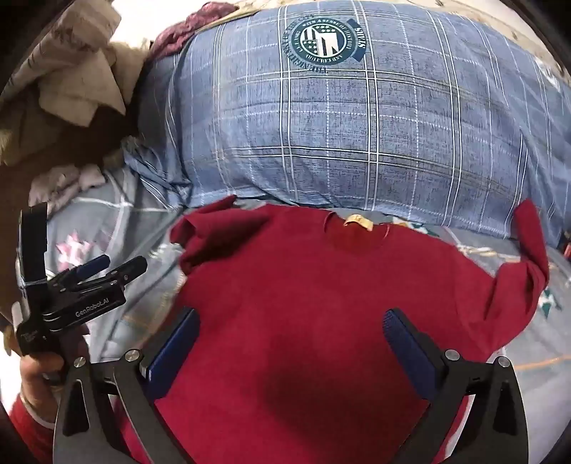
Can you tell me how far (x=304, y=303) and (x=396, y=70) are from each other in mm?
408

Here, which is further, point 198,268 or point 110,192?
point 110,192

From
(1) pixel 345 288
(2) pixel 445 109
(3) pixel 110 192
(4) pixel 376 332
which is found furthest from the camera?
(3) pixel 110 192

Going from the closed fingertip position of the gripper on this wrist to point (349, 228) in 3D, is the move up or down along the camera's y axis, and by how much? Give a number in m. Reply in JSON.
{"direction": "up", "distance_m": 0.060}

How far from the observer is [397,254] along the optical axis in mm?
245

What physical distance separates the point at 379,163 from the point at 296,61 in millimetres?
252

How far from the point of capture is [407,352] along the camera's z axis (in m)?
0.08

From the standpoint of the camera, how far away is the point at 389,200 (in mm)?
367

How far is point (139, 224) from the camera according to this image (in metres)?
0.40

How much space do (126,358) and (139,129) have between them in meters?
0.66

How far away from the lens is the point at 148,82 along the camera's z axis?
41.4cm

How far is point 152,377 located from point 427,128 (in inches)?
17.43

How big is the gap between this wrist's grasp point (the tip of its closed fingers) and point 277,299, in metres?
0.10

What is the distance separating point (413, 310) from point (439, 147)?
0.29 metres

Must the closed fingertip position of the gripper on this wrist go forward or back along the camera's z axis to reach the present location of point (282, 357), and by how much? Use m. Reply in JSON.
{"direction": "forward", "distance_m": 0.051}

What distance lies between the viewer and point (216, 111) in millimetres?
399

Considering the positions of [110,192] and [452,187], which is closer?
[452,187]

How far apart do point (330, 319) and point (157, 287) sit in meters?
0.25

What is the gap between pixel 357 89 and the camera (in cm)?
30.4

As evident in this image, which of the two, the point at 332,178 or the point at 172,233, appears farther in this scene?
the point at 332,178

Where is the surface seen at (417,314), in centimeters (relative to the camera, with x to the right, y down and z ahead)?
(12.2, 6.6, 17.2)

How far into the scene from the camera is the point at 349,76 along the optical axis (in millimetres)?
297

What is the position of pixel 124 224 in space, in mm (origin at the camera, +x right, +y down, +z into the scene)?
(-341, -40, 364)

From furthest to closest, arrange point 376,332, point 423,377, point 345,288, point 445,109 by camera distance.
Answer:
point 445,109 → point 345,288 → point 376,332 → point 423,377

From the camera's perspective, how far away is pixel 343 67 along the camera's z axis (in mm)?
292

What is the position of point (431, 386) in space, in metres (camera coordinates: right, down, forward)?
(0.053, 0.052, 0.055)

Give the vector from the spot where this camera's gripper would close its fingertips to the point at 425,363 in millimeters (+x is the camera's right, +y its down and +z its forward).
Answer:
(52, 10, -66)
